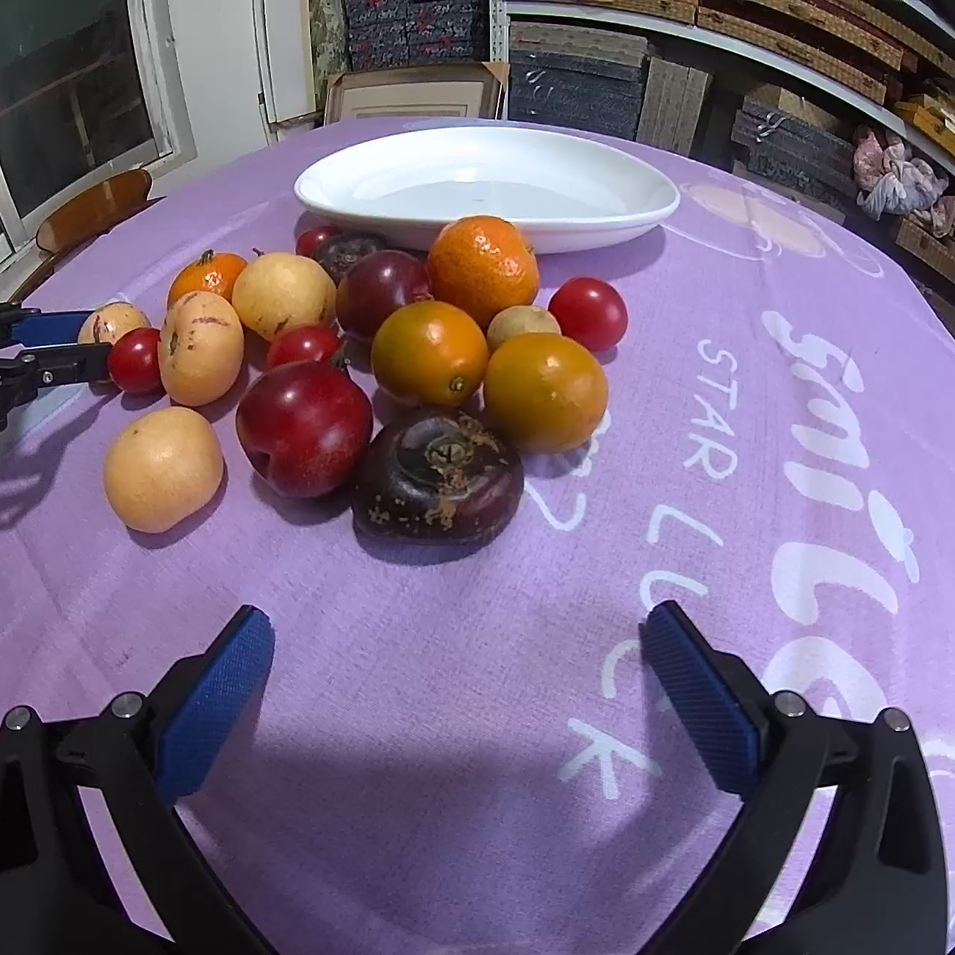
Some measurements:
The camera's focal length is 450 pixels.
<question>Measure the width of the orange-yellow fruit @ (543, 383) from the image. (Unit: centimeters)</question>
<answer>I'd estimate 3.7 centimeters.</answer>
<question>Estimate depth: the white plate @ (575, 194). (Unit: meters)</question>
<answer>Approximately 0.283 meters.</answer>
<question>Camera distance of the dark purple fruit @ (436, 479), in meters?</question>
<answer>About 0.118 meters from the camera.</answer>
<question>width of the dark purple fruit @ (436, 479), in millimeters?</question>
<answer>About 45 millimeters across.</answer>
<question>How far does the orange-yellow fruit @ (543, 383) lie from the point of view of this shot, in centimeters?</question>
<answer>Roughly 12.6 centimeters.</answer>
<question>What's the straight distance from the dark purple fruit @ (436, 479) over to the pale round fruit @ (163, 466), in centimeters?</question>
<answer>8.6 centimeters or so.</answer>
